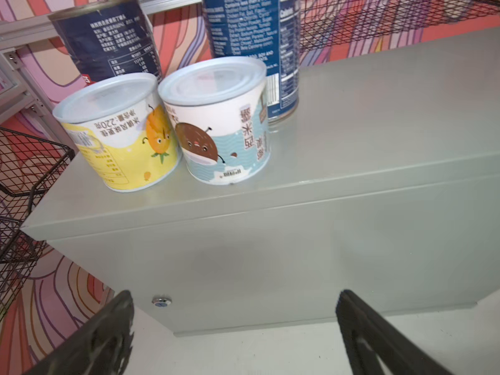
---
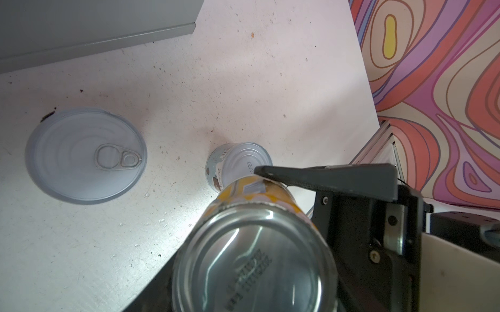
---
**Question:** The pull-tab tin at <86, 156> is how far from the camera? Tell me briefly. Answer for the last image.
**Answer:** The camera is 14.8 centimeters from the pull-tab tin at <86, 156>.

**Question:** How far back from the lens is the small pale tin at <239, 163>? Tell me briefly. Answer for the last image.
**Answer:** Approximately 21.8 centimeters.

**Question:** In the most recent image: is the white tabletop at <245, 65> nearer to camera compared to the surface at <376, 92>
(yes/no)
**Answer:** Yes

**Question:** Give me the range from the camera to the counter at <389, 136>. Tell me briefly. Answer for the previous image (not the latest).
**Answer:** Depth: 17.3 centimeters.

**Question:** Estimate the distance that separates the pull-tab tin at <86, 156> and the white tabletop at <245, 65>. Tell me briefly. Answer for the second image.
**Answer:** Around 23.2 centimeters, point to point.

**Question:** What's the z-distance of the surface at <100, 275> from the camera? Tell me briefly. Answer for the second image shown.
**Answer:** Approximately 20.3 centimeters.

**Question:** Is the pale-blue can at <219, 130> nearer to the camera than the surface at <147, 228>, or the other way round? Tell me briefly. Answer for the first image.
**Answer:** I'd say the pale-blue can at <219, 130>.

